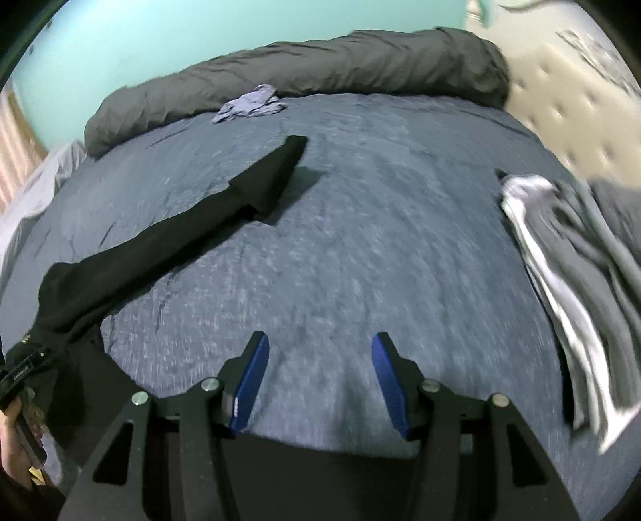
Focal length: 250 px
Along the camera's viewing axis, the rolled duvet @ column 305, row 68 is 56 cm out.
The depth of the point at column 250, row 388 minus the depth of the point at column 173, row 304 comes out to -20 cm.
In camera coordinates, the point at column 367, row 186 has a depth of 37 cm.
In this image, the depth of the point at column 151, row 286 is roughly 30 cm.
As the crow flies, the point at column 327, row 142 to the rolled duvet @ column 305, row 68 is 38 cm.
